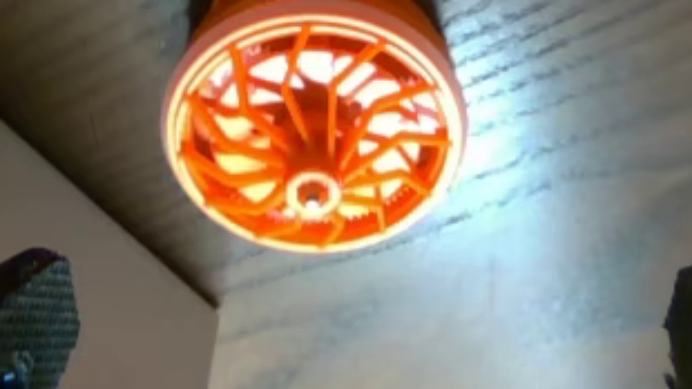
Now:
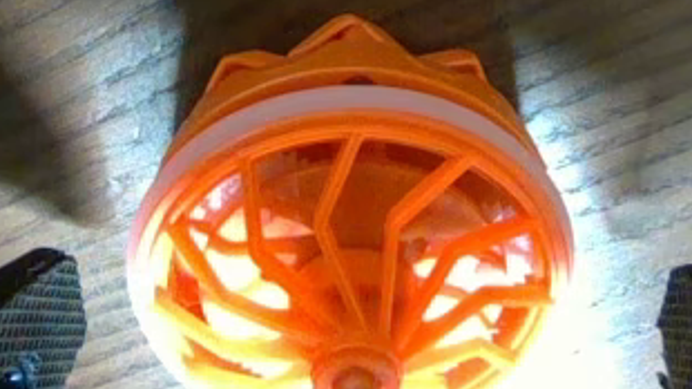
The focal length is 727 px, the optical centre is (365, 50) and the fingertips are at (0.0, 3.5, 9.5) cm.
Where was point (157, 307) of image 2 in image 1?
[182, 153]
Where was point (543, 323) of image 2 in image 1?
[449, 160]
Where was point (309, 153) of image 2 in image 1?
[277, 45]
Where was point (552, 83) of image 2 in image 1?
out of view
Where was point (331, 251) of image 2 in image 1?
[295, 111]
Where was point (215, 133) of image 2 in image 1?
[215, 35]
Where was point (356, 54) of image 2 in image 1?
out of view
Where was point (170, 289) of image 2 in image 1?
[191, 141]
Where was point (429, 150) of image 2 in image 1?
[356, 39]
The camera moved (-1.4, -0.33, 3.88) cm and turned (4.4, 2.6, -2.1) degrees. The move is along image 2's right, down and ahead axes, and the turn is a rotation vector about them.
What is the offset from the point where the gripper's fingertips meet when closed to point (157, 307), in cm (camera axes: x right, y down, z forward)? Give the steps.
Same point in image 1: (182, 153)
Lens distortion: small
Without the rotation = (182, 153) rotated by (-4.4, -2.6, 2.1) degrees = (139, 205)
Shift in y = 205 - 307 = -102 px
Pixels from centre = 205 - 50 = 155 px
Depth = (focal length * move down - pixels from centre * move ahead) / shift = (727 * (-0.33) - 155 * 3.88) / (-102) = (-239.91 - 601.4) / (-102) = -841.31 / (-102) = 8.2 cm
Right of the camera = (x - centre x) * depth / focal length = (157 - 365) * 8.2 / 727 = -2.3 cm
Down from the camera = (y - centre y) * depth / focal length = (307 - 50) * 8.2 / 727 = 2.9 cm
From the fingertips = (right, down, depth) - fingertips = (-2.3, 2.9, 8.2) - (0.0, 3.5, 9.5) = (-2.3, -0.6, -1.3) cm
Between the fingers? maybe
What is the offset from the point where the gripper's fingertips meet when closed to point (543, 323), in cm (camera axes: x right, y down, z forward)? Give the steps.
Same point in image 1: (449, 160)
Lens distortion: small
Without the rotation = (449, 160) rotated by (-4.4, -2.6, 2.1) degrees = (412, 220)
Shift in x = 412 - 543 = -131 px
Pixels from centre = 412 - 365 = 47 px
Depth = (focal length * move right - pixels from centre * move ahead) / shift = (727 * (-1.4) - 47 * 3.88) / (-131) = (-1017.8 - 182.36) / (-131) = -1200.16 / (-131) = 9.2 cm
Right of the camera = (x - centre x) * depth / focal length = (543 - 365) * 9.2 / 727 = 2.3 cm
Down from the camera = (y - centre y) * depth / focal length = (323 - 50) * 9.2 / 727 = 3.5 cm
From the fingertips = (right, down, depth) - fingertips = (2.3, 3.5, 9.2) - (0.0, 3.5, 9.5) = (2.3, 0.0, -0.3) cm
Between the fingers? maybe
